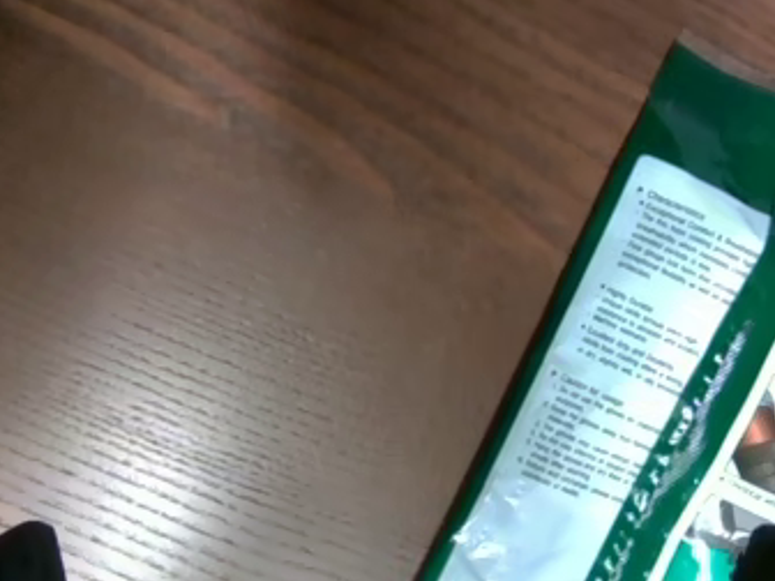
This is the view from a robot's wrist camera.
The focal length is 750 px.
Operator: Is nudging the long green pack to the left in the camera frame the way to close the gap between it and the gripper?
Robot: Yes
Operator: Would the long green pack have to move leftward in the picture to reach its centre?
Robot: Yes
